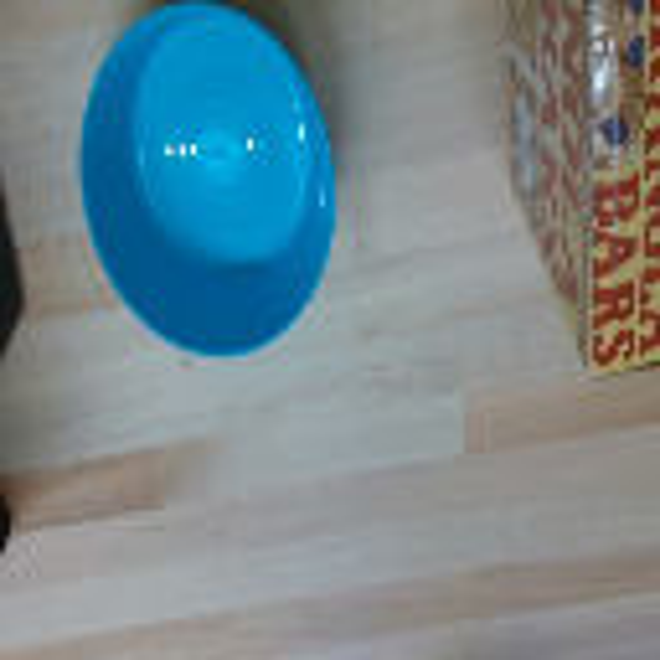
[request] Report the depth value at the point at (x=224, y=33). I need it in centimetres. Return JSON.
[reply] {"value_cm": 31.1}
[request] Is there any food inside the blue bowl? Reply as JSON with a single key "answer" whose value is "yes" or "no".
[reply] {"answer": "no"}
[request] Of the blue bowl at (x=208, y=177) and the printed snack box at (x=600, y=183), which is a longer way from the camera? Return JSON.
[reply] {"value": "blue bowl"}
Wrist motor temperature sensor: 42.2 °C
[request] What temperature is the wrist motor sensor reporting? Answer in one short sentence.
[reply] The wrist motor sensor reports 42.2 °C.
[request] How far is the point at (x=569, y=152) from where the picture was taken (centimetres)? Return JSON.
[reply] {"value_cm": 24.9}
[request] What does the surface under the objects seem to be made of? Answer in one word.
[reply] Wood
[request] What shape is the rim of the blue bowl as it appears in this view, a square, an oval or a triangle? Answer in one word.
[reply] Oval
[request] Is it the case that the point at (x=306, y=239) lies farther from the camera than the point at (x=600, y=456)? Return JSON.
[reply] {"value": false}
